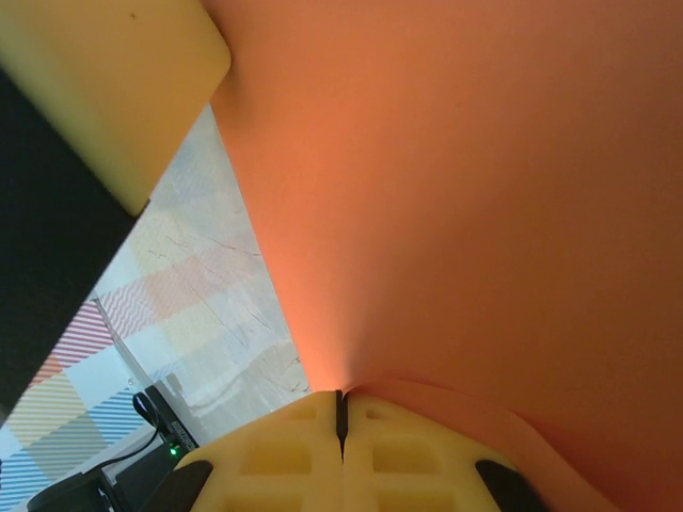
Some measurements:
Query: Find the distance between pixel x=292, y=258 and the camera. Give it in mm. Just the number.
Result: 93
Query: Pixel x=364, y=308 — depth (mm)? Just the number.
Result: 80
Query: How far is it from pixel x=196, y=366 over to pixel x=330, y=77 (mm)? Just the number.
Result: 203
Query: Distance of pixel x=463, y=437 from the lens (mm)? Just the number.
Result: 69
